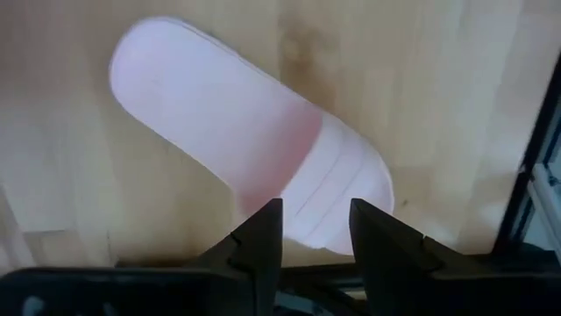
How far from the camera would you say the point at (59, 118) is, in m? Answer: 0.209
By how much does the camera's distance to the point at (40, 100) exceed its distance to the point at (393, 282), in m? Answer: 0.135
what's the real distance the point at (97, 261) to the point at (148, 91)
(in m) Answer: 0.178
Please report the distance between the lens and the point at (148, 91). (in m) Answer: 0.182
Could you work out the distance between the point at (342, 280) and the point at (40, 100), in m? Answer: 0.295
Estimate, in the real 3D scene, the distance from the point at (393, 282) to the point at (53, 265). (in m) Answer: 0.309
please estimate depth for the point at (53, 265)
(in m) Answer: 0.256
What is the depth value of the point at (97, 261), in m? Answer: 0.259
